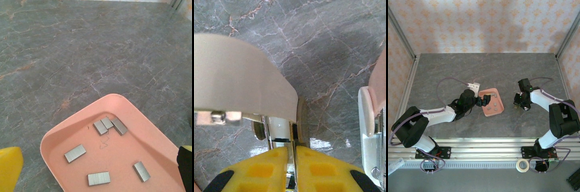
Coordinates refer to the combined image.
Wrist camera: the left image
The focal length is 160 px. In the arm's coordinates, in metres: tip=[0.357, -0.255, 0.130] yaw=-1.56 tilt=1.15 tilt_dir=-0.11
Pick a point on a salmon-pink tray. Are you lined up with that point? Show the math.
Salmon-pink tray: pixel (71, 132)
Where the gripper would land if it went straight down: (74, 187)
Gap right in the picture ≈ -0.011 m
Gap up in the picture ≈ 0.063 m
Picture right, in the arm's axes = (cos(yaw), sin(yaw)) = (cos(-1.56), sin(-1.56)) = (0.011, -1.000)
Picture up, in the arm's axes = (-sin(yaw), cos(yaw)) = (1.000, 0.011)
Move = gap right * picture right + gap up * picture up = -0.011 * (0.011, -1.000) + 0.063 * (1.000, 0.011) = (0.063, 0.012) m
New position = tip + move = (0.357, -0.255) + (0.063, 0.012) = (0.420, -0.243) m
Length of the move = sqrt(0.063^2 + 0.012^2) = 0.064 m
Lined up (within 0.02 m)? 0.064 >= 0.02, so no
